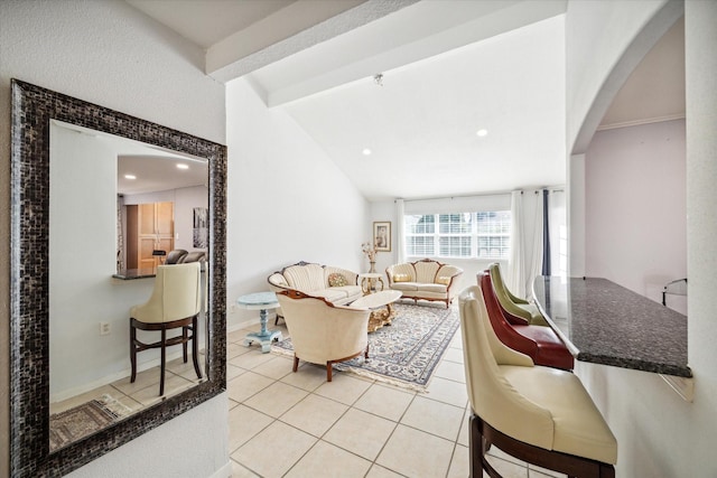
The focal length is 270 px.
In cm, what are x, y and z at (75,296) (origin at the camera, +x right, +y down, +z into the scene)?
(-102, 21, 98)

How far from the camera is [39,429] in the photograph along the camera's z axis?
0.87 metres

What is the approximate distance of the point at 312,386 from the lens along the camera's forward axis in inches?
96.9

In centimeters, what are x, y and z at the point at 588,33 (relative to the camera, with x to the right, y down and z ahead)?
(142, -127, 168)

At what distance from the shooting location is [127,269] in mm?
1146

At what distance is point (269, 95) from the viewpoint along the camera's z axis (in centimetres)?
443

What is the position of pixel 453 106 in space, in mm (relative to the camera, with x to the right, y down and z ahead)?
(1444, -2017, 4156)

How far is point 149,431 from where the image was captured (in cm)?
116

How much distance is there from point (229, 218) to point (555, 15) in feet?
14.1

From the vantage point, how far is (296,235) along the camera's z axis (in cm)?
520

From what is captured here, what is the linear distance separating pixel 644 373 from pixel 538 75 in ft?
12.1

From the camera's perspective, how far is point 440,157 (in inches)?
209

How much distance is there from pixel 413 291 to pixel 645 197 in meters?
3.61

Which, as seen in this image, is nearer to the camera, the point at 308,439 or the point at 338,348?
the point at 308,439

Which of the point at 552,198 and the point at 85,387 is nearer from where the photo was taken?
the point at 85,387

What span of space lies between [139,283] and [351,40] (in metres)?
3.08

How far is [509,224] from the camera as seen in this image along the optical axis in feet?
20.2

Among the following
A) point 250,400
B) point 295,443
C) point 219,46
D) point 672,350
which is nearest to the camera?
point 672,350

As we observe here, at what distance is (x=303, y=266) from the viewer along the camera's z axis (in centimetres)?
492

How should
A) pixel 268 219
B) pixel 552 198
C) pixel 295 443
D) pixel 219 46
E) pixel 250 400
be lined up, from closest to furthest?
pixel 219 46 < pixel 295 443 < pixel 250 400 < pixel 268 219 < pixel 552 198

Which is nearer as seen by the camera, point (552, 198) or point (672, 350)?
point (672, 350)

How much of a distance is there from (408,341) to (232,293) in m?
2.53

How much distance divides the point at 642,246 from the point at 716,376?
228 cm
